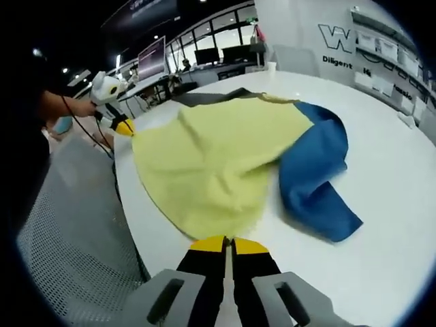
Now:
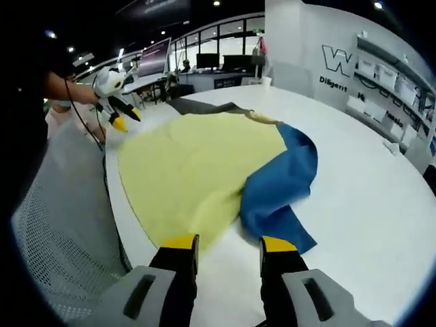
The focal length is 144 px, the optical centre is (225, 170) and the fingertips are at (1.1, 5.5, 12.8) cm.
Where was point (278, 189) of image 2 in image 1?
[315, 165]
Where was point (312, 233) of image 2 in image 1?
[356, 212]
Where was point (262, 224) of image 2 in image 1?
[306, 204]
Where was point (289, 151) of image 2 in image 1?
[316, 126]
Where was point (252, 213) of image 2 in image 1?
[294, 193]
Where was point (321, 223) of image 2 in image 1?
[362, 199]
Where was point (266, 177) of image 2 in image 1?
[300, 154]
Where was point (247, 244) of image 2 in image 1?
[291, 228]
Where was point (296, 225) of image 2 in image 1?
[338, 202]
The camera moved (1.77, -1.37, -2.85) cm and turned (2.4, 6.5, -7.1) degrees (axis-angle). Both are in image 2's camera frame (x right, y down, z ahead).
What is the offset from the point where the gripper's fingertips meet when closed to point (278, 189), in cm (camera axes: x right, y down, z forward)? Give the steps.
Match in image 1: (315, 165)
Lens distortion: too large to triangulate
Estimated depth ≈ 19.4 cm
Right of the camera ≈ 7.4 cm
Down from the camera ≈ 2.6 cm
Offset = (right, down, depth) - fingertips = (7.4, 2.6, 19.4) - (1.1, 5.5, 12.8) = (6.3, -2.9, 6.6) cm
Would closing now pinch that exact spot? no
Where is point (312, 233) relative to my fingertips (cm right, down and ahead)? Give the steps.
Match in image 1: (356, 212)
Lens distortion: too large to triangulate
Estimated depth ≈ 15.6 cm
Right of the camera ≈ 11.6 cm
Down from the camera ≈ 8.6 cm
Offset = (right, down, depth) - fingertips = (11.6, 8.6, 15.6) - (1.1, 5.5, 12.8) = (10.5, 3.1, 2.8) cm
Would closing now pinch that exact spot? no
